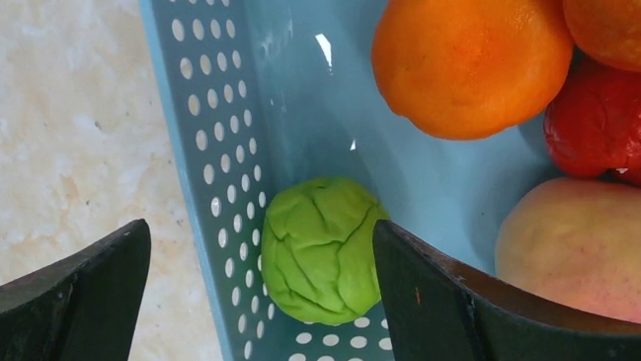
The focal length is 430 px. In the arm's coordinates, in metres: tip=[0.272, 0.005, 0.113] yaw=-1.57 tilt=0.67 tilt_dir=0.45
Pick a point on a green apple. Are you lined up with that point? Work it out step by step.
Green apple: pixel (318, 248)
Where the gripper would land, going straight down: (301, 183)
Error right in the picture ≈ 0.013 m
Error up in the picture ≈ -0.021 m
Picture right, in the arm's axes = (cos(yaw), sin(yaw)) = (cos(-1.57), sin(-1.57)) = (0.001, -1.000)
Picture up, in the arm's axes = (-sin(yaw), cos(yaw)) = (1.000, 0.001)
Move = error right × picture right + error up × picture up = 0.013 × (0.001, -1.000) + (-0.021) × (1.000, 0.001) = (-0.021, -0.013) m
Target = tip + move = (0.272, 0.005) + (-0.021, -0.013) = (0.251, -0.008) m
Length of the move = √((-0.021)² + (-0.013)²) = 0.025 m
Lined up (within 0.02 m)? 0.025 ≥ 0.02, so no
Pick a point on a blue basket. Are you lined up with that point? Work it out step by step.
Blue basket: pixel (200, 126)
Where the gripper would land, going straight down: (301, 183)
Error right in the picture ≈ -0.036 m
Error up in the picture ≈ 0.029 m
Picture right, in the arm's axes = (cos(yaw), sin(yaw)) = (cos(-1.57), sin(-1.57)) = (0.001, -1.000)
Picture up, in the arm's axes = (-sin(yaw), cos(yaw)) = (1.000, 0.001)
Move = error right × picture right + error up × picture up = -0.036 × (0.001, -1.000) + 0.029 × (1.000, 0.001) = (0.029, 0.036) m
Target = tip + move = (0.272, 0.005) + (0.029, 0.036) = (0.301, 0.041) m
Length of the move = √(0.029² + 0.036²) = 0.046 m
Lined up (within 0.02 m)? 0.046 ≥ 0.02, so no
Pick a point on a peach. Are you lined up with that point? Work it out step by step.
Peach: pixel (600, 259)
Where the gripper would land, going straight down: (301, 183)
Error right in the picture ≈ 0.114 m
Error up in the picture ≈ -0.011 m
Picture right, in the arm's axes = (cos(yaw), sin(yaw)) = (cos(-1.57), sin(-1.57)) = (0.001, -1.000)
Picture up, in the arm's axes = (-sin(yaw), cos(yaw)) = (1.000, 0.001)
Move = error right × picture right + error up × picture up = 0.114 × (0.001, -1.000) + (-0.011) × (1.000, 0.001) = (-0.011, -0.114) m
Target = tip + move = (0.272, 0.005) + (-0.011, -0.114) = (0.261, -0.109) m
Length of the move = √((-0.011)² + (-0.114)²) = 0.115 m
Lined up (within 0.02 m)? 0.115 ≥ 0.02, so no
